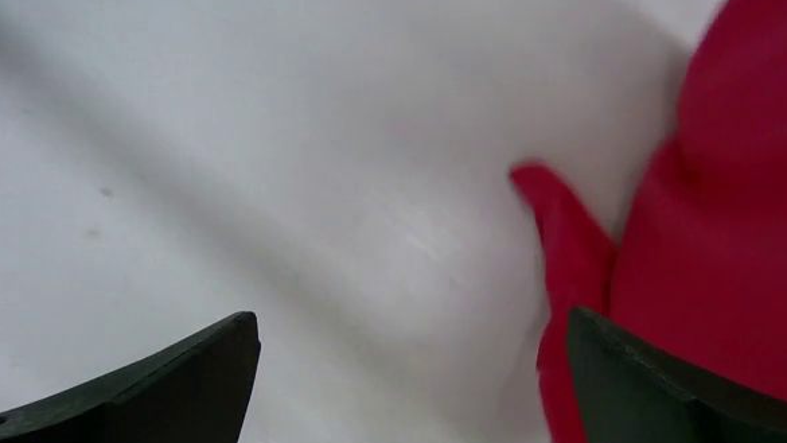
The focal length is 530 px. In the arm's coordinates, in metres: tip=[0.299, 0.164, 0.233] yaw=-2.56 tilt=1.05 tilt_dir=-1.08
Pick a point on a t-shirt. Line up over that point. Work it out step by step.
T-shirt: pixel (751, 221)
Going straight down, the gripper lands at: (377, 334)
Offset right in the picture ≈ 0.178 m
Offset up in the picture ≈ 0.051 m
Picture right, in the arm's axes = (cos(yaw), sin(yaw)) = (cos(-2.56), sin(-2.56)) = (-0.836, -0.549)
Picture up, in the arm's axes = (-sin(yaw), cos(yaw)) = (0.549, -0.836)
Move = offset right × picture right + offset up × picture up = 0.178 × (-0.836, -0.549) + 0.051 × (0.549, -0.836) = (-0.121, -0.140) m
New position = tip + move = (0.299, 0.164) + (-0.121, -0.140) = (0.178, 0.024) m
Length of the move = √((-0.121)² + (-0.140)²) = 0.185 m
Lined up already (within 0.02 m)? 0.185 ≥ 0.02, so no
